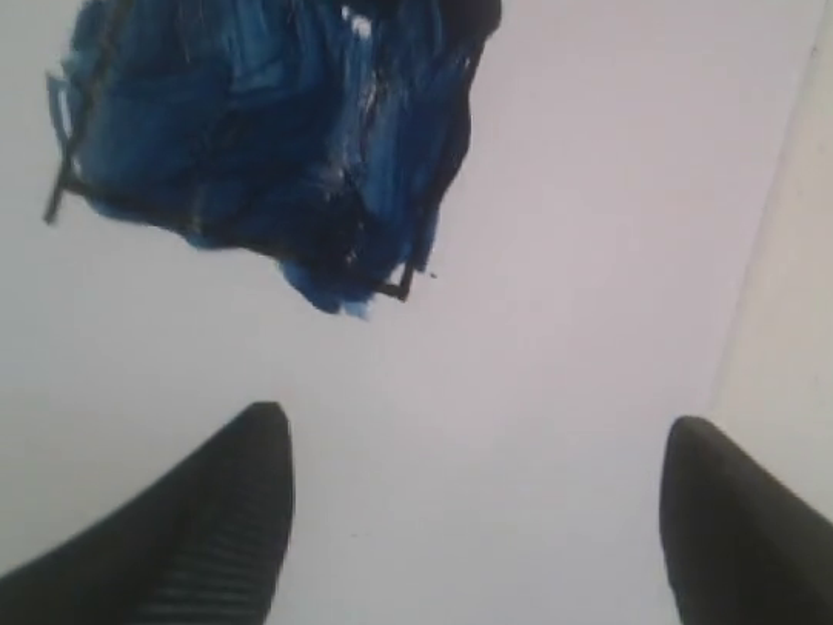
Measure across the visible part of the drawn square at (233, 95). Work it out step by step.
Actual size ≈ 9.9 cm
Opposite edges: (67, 54), (465, 154)
Size in pixels = √((465 - 67)² + (154 - 54)²) = 410 px
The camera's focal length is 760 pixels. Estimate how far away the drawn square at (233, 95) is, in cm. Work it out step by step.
Distance = focal length · actual size / size in pixels = 760 · 9.9 / 410 = 18.4 cm
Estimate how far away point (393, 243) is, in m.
0.187
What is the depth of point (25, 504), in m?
0.175
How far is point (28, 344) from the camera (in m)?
0.179
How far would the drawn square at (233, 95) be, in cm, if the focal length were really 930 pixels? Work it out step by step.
Distance = focal length · actual size / size in pixels = 930 · 9.9 / 410 = 22.5 cm
